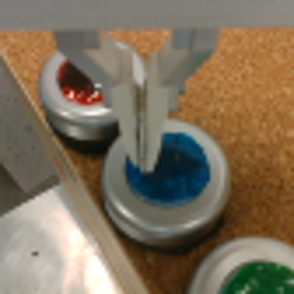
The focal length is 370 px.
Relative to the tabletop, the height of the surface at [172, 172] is five centimetres.
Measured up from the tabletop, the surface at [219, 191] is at four centimetres.
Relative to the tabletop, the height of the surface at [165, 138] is four centimetres.
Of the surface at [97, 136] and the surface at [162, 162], the surface at [97, 136] is lower.
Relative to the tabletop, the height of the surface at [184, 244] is two centimetres.
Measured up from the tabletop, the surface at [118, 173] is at four centimetres.
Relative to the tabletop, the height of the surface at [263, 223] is zero centimetres.
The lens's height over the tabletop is twenty-one centimetres.
